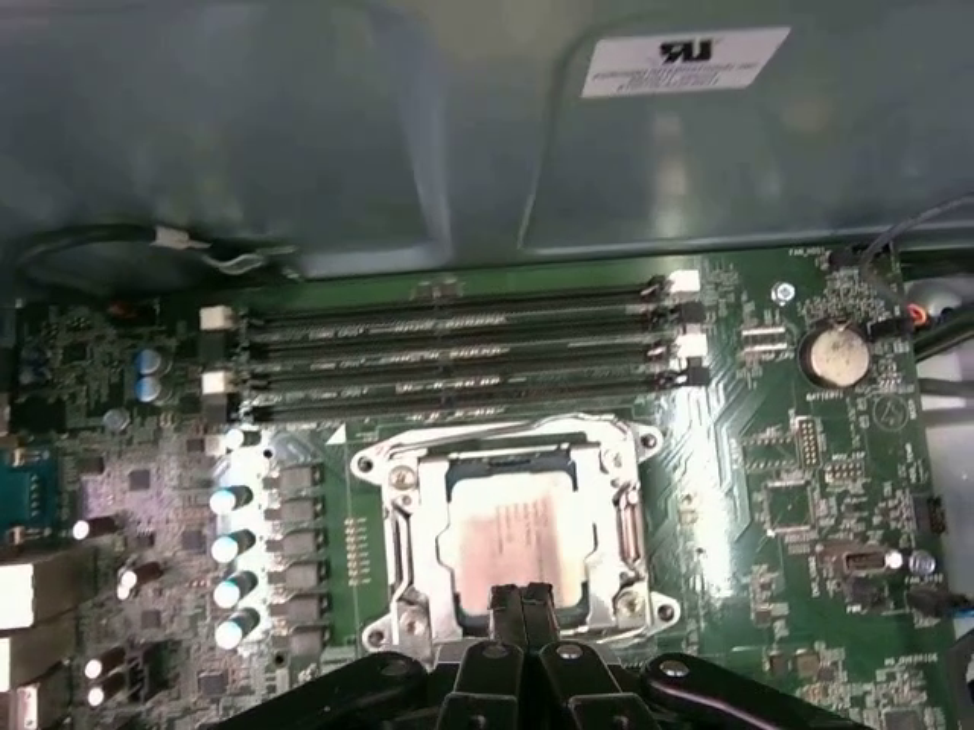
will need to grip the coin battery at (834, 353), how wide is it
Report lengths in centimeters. 2.4
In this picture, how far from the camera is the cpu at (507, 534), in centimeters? 19.2
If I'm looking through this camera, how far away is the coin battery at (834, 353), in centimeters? 20.2
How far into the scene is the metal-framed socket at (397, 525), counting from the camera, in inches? 7.7
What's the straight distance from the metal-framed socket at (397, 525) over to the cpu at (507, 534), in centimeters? 3.6
